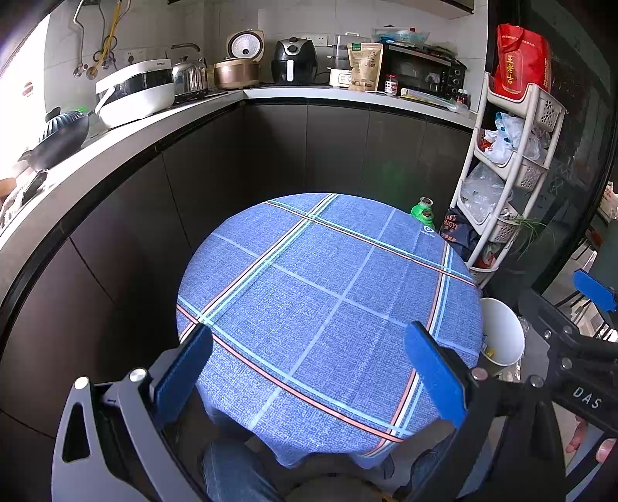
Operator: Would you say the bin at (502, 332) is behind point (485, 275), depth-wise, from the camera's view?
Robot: no
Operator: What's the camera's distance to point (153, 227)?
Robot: 50.1 cm.
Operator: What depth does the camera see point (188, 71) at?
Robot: Depth: 75.5 cm.
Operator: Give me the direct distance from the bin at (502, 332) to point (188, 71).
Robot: Straight line: 157.6 cm.
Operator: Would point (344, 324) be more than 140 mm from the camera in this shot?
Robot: yes
